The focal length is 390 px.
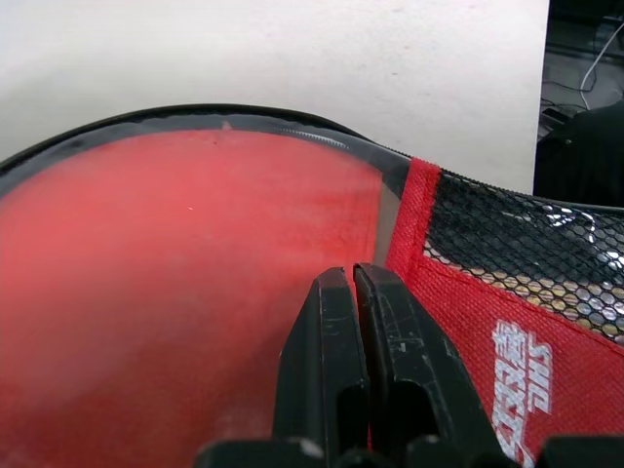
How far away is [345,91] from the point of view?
0.726 ft

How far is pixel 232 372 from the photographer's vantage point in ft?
0.309

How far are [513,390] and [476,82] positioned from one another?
0.627 ft

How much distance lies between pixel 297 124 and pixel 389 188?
5.1 cm

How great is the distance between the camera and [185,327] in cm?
10.6

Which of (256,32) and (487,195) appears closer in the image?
(487,195)

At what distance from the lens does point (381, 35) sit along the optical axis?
0.855ft

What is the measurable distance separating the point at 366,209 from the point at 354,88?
0.121m

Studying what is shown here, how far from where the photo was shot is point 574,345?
0.338 ft

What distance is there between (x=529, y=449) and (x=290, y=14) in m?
0.291

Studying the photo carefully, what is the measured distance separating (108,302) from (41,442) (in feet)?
0.123

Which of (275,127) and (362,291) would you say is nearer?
(362,291)

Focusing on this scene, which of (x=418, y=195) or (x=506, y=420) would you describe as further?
(x=418, y=195)

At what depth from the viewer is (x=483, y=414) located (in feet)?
0.186

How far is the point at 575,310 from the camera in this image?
0.110 meters

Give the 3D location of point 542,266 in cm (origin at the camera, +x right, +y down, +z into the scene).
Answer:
(7.1, 0.9, 11.8)

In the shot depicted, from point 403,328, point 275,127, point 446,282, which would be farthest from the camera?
point 275,127

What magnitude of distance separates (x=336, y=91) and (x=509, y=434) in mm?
188

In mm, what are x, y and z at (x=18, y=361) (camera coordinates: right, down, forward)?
(-77, 33, 100)

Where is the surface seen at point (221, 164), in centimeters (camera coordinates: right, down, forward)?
(-3.4, -2.7, 14.6)

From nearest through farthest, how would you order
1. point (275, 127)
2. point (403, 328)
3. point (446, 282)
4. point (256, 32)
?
1. point (403, 328)
2. point (446, 282)
3. point (275, 127)
4. point (256, 32)

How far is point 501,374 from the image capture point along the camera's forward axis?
0.099 m

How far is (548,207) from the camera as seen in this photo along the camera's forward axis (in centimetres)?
12.7
